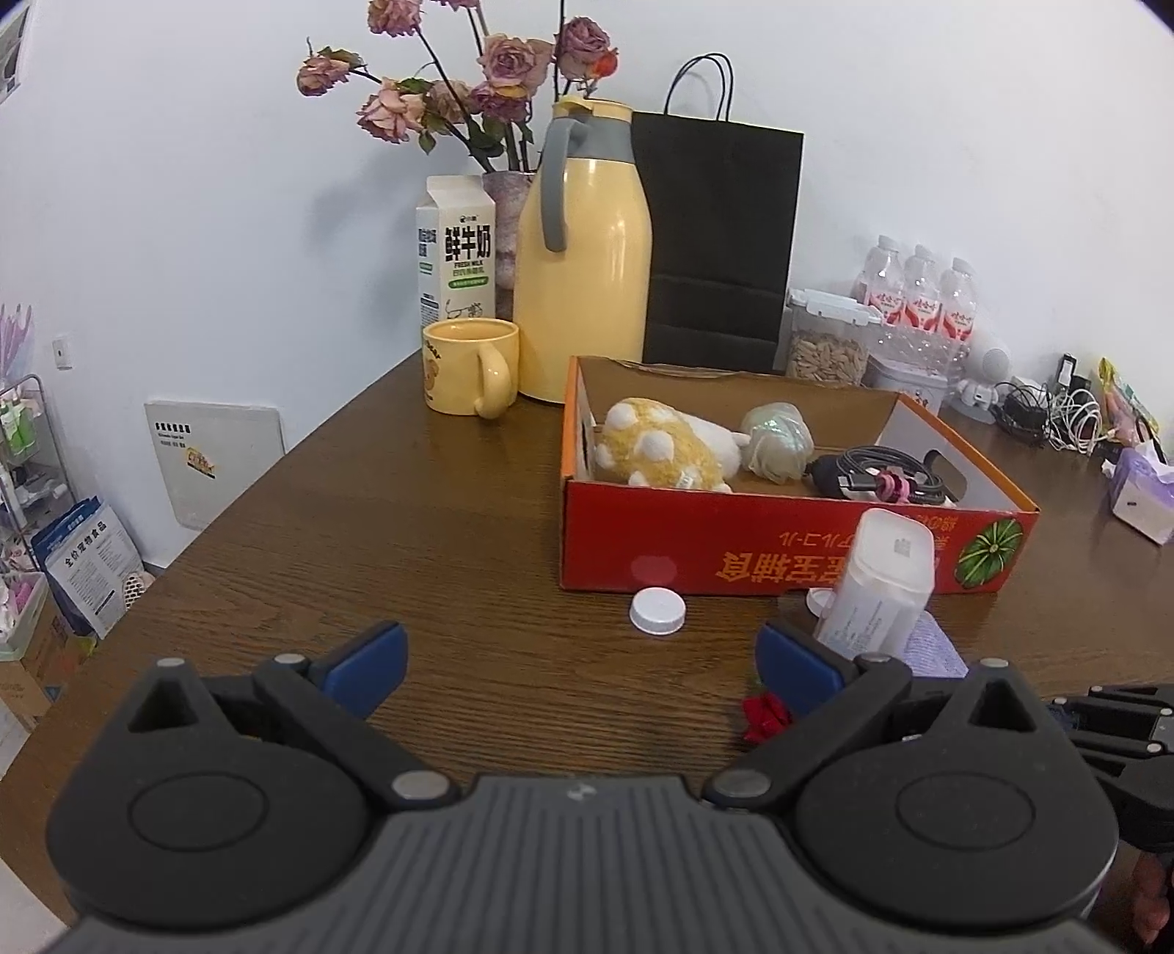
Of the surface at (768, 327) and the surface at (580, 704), the surface at (580, 704) is lower.
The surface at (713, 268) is 5.5 inches above the tabletop.
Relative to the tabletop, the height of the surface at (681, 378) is 2.3 inches.
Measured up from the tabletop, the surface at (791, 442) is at 1.7 inches.
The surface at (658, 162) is 10.3 inches above the tabletop.
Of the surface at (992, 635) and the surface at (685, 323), the surface at (992, 635) is lower.
